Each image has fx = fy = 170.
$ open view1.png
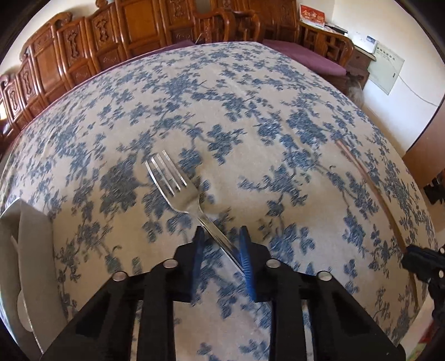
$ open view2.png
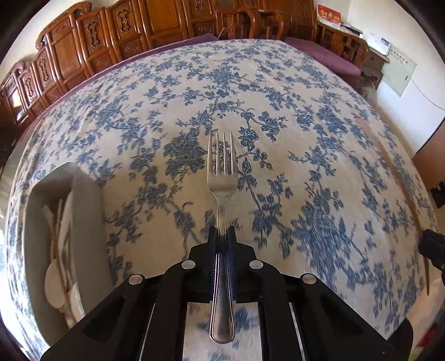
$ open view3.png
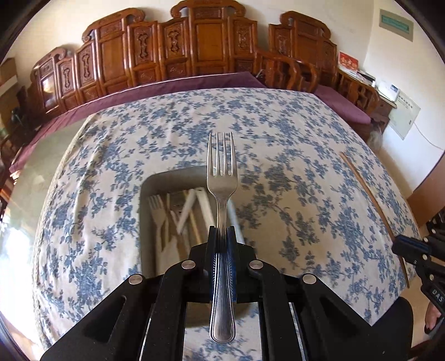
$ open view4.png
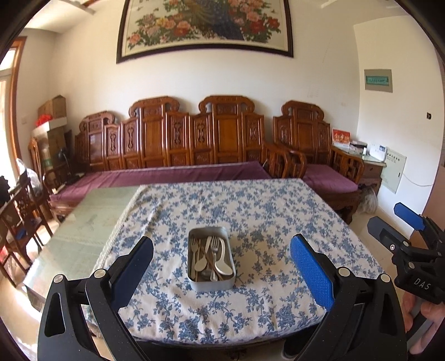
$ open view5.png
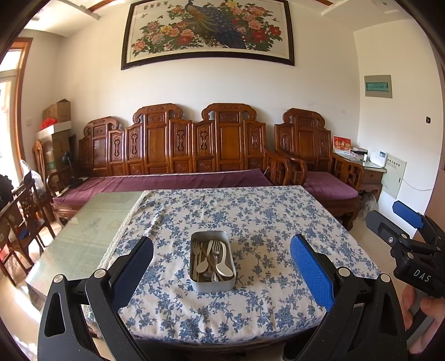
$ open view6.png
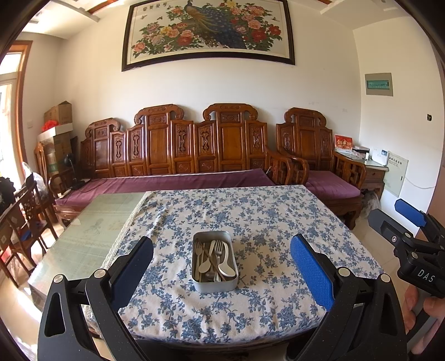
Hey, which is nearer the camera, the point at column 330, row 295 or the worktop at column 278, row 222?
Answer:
The point at column 330, row 295 is closer.
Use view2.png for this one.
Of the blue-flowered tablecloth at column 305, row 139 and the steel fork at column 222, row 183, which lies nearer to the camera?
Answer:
Looks like the steel fork.
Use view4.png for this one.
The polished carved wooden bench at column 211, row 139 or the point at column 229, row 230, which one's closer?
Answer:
The point at column 229, row 230 is closer.
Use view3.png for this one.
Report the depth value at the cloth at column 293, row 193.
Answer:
The depth is 29 cm.
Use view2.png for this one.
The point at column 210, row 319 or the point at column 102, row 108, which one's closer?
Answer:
Should be the point at column 210, row 319.
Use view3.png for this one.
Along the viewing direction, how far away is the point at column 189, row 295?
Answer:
I'd say 7 cm.
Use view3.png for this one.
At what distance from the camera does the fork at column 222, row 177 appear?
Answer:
Roughly 15 cm.
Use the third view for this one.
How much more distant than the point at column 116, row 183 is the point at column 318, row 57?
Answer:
It's 67 cm farther away.
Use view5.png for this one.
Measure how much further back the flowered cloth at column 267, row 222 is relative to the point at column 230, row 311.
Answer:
It's 35 cm deeper.
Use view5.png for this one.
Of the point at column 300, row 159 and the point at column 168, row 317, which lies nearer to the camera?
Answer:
The point at column 168, row 317 is closer to the camera.
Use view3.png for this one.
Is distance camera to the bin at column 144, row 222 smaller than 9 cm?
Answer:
no
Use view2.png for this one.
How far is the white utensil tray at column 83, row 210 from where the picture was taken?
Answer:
Close to 12 cm.
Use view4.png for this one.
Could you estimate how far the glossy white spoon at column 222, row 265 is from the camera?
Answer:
It's 44 cm away.
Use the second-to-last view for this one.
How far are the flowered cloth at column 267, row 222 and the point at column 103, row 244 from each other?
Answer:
About 69 cm, straight-line.
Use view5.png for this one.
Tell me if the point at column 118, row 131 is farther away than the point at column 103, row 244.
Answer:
yes
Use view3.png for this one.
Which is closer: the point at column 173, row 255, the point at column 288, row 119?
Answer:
The closer one is the point at column 173, row 255.
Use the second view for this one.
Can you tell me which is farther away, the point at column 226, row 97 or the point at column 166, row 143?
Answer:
My answer is the point at column 226, row 97.
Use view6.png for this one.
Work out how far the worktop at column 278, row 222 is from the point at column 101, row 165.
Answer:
I get 183 cm.
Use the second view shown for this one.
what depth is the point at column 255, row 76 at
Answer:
Close to 27 cm.
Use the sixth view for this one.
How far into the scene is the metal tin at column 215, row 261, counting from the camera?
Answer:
Estimated at 50 cm.
